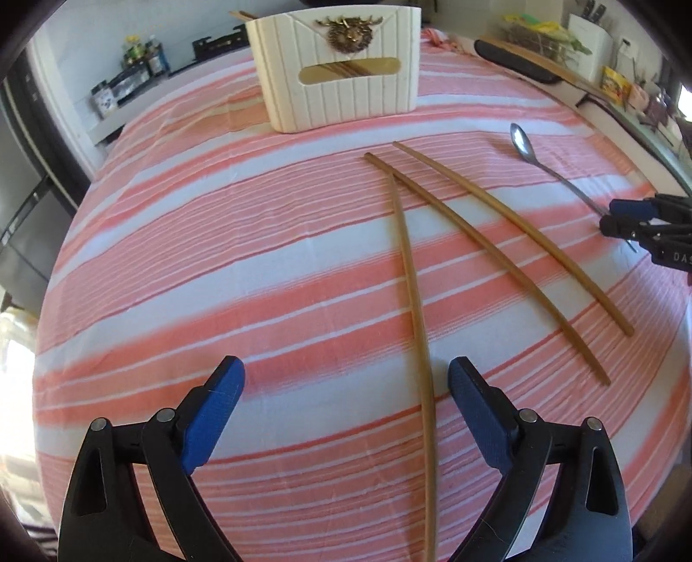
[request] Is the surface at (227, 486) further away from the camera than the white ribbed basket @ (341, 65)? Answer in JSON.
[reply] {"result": false}
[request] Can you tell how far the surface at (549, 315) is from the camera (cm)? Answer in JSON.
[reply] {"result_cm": 11.5}
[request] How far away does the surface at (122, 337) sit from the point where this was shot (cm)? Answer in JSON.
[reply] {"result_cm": 13.0}
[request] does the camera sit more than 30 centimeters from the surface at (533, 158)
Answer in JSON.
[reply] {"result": false}
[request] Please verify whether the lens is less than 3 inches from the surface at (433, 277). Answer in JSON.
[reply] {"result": false}
